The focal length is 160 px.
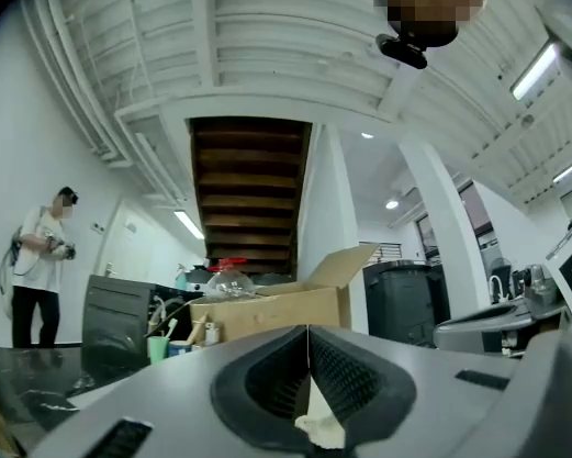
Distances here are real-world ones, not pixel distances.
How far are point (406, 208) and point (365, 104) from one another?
6.425 m

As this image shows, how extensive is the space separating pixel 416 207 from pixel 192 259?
829.3cm

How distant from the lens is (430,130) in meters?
1.482

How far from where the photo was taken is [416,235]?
5688 millimetres

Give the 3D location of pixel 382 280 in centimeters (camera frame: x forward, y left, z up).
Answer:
(91.5, -61.4, -32.6)

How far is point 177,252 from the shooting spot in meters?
3.484

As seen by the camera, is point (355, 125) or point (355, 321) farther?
point (355, 125)

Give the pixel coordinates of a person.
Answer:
(35, 267)

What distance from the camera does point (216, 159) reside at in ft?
5.721

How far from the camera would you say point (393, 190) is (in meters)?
5.049

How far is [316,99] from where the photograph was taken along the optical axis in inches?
49.66

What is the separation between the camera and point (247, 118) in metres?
1.680

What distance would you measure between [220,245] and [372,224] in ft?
22.391

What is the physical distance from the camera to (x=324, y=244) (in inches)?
51.72

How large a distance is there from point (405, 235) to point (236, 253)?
7.230 meters

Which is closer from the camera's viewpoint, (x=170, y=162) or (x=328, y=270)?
(x=328, y=270)

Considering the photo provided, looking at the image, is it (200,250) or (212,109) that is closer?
(212,109)

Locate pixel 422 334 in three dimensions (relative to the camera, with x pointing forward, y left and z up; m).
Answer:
(0.715, -0.851, -0.662)
